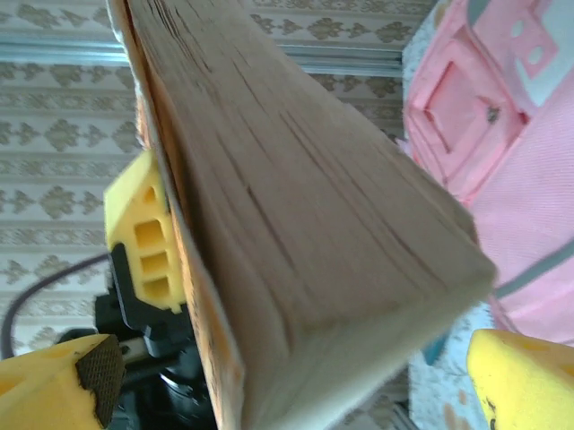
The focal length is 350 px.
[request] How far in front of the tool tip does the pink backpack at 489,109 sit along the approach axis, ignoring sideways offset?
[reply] 25.5 centimetres
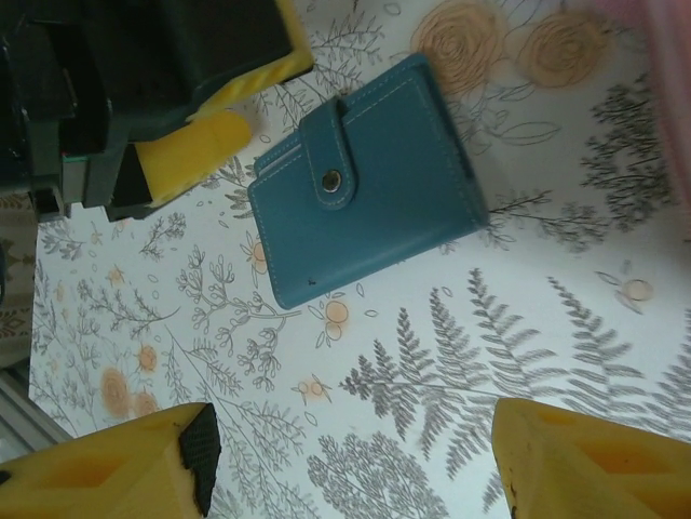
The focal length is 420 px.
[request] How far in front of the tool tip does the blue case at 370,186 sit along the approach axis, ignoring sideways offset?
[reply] 10.5 centimetres
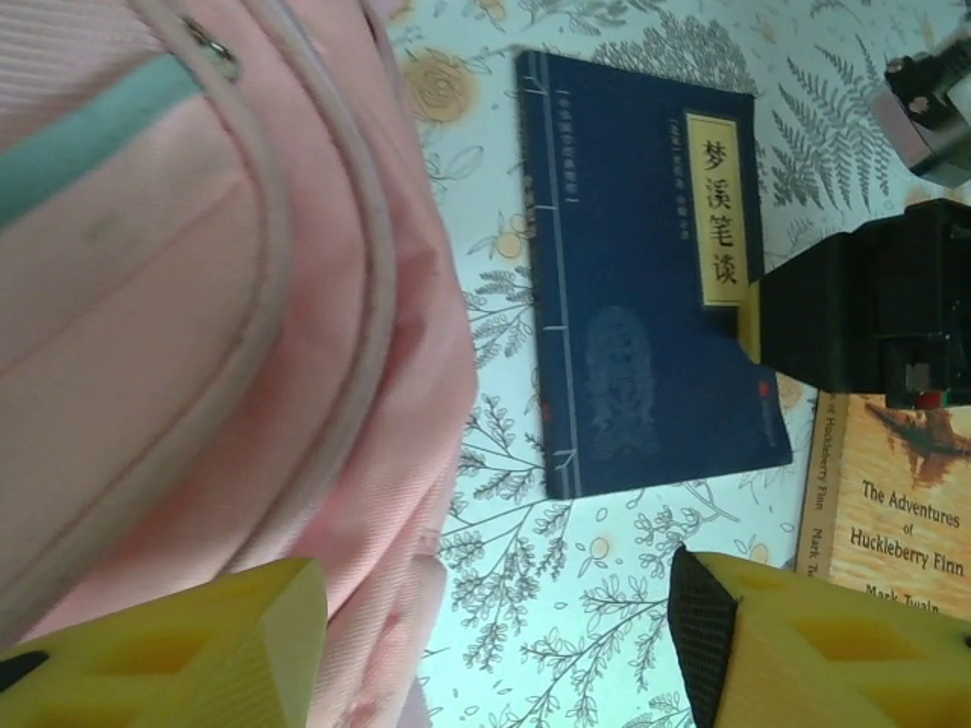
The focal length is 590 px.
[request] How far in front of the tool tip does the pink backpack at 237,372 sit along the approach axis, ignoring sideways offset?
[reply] 3.1 centimetres
